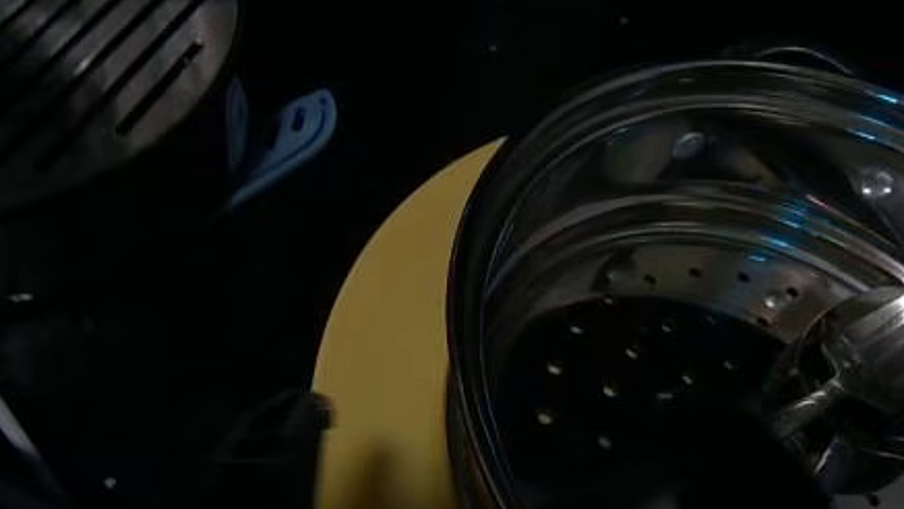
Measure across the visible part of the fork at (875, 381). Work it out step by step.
True span ≈ 2.5 cm
Edges: (831, 331), (901, 410)
Apparent span = √((901 − 831)² + (410 − 331)²) = 106 px
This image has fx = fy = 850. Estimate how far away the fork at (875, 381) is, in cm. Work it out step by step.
Depth = focal length × true span / apparent span = 850 × 2.5 / 106 = 20.0 cm
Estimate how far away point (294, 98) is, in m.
0.27
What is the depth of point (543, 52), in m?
0.31
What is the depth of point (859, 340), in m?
0.21
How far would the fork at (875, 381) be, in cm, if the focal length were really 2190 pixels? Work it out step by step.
Depth = focal length × true span / apparent span = 2190 × 2.5 / 106 = 51.7 cm
